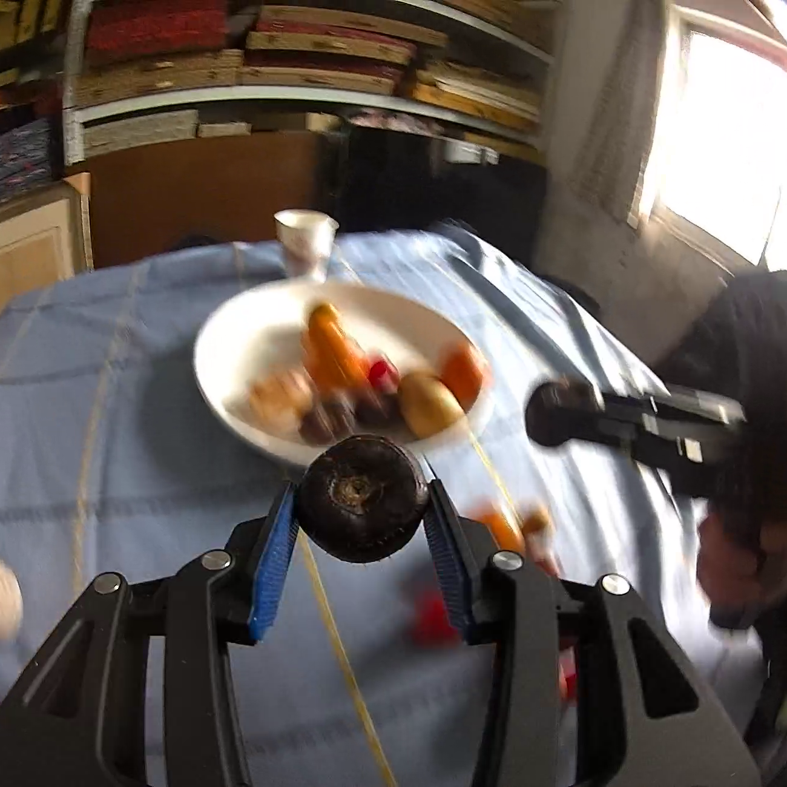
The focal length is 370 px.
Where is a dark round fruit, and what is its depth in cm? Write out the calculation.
Pixel: (364, 496)
Edges: (322, 548), (404, 450)
Span in pixels = √((404 − 322)² + (548 − 450)²) = 128 px
Actual span ≈ 4.1 cm
Distance from the camera = focal length × actual span ÷ span in pixels = 370 × 4.1 ÷ 128 = 11.9 cm
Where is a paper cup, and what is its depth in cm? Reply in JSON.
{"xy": [306, 233], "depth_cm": 42.9}
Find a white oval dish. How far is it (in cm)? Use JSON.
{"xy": [252, 337], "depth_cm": 35.1}
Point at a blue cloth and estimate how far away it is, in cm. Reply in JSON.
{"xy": [81, 416], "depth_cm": 26.1}
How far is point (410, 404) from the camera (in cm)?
26.5
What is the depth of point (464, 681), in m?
0.164
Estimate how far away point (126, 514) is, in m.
0.211
